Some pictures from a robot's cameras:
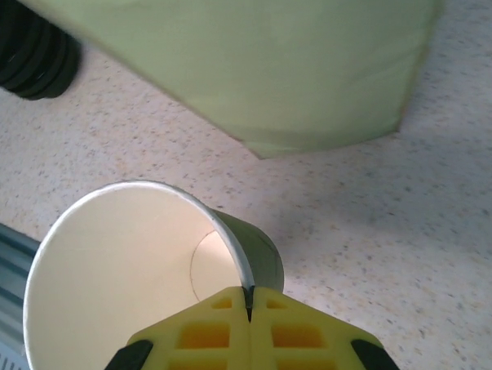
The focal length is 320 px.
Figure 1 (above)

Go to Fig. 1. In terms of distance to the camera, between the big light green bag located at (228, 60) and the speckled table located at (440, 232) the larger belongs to the speckled table.
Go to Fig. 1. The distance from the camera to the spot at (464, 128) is 22.5 cm.
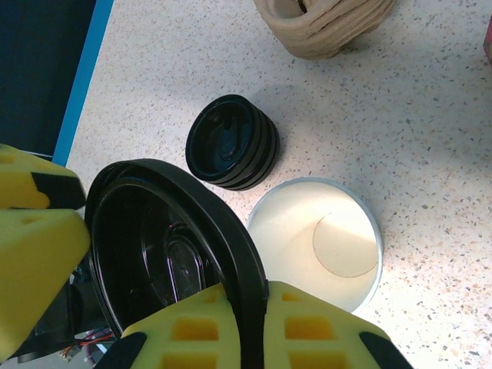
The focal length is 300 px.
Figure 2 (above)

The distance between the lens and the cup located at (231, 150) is 29.9 cm.
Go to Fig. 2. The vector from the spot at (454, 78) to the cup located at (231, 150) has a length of 20.0 cm.
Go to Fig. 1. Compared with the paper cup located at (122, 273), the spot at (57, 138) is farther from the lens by 20.0 cm.
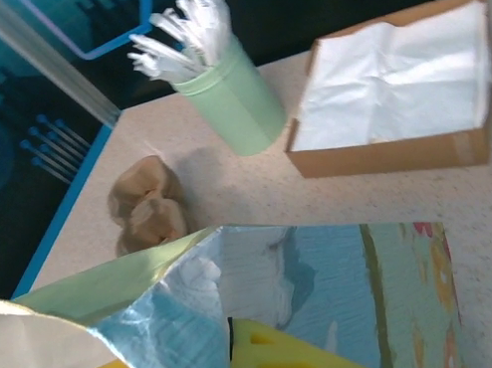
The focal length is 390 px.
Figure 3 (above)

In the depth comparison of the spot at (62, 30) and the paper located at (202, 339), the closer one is the paper located at (202, 339).
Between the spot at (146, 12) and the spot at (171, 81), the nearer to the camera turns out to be the spot at (171, 81).
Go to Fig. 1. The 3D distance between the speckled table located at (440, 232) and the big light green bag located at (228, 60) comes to 19.5 cm.
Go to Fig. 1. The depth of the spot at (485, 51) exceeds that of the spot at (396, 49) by 10.7 cm.
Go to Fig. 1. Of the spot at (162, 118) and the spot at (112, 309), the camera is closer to the spot at (112, 309).
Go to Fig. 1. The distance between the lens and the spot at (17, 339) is 33.3 cm.
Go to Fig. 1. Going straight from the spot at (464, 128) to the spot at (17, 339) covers 45.9 cm.
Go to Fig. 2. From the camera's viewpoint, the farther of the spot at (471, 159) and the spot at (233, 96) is the spot at (233, 96).
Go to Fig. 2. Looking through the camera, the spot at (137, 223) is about 13.1 cm away.
